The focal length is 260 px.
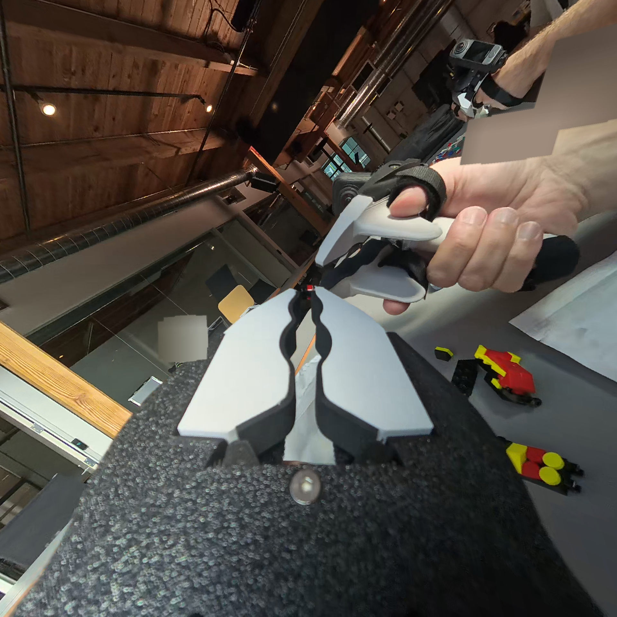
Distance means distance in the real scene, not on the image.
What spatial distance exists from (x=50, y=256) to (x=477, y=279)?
12.056 feet

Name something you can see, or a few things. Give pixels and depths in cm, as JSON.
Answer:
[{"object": "grey table", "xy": [476, 328], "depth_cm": 25.7}]

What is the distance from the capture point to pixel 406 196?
0.155m

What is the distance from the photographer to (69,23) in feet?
6.461

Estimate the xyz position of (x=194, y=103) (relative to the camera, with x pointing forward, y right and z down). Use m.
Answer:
(3.859, -1.698, -3.049)

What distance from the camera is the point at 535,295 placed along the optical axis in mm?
231

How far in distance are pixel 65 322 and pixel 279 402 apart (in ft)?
14.529

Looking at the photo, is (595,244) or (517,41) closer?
(595,244)

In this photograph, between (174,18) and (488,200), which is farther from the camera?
(174,18)

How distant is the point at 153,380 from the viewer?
7.479ft

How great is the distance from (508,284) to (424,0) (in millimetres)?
7556

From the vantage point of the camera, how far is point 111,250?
3939 millimetres

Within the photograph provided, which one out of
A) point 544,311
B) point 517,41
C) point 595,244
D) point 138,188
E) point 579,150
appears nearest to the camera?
point 579,150

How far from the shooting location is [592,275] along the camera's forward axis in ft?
0.627

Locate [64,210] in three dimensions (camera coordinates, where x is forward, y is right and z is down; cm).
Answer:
(346.4, -326.6, -131.8)

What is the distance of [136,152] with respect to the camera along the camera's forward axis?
3340mm

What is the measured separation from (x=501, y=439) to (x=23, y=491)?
304.64 inches

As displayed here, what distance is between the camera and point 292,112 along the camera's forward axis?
452.2 centimetres
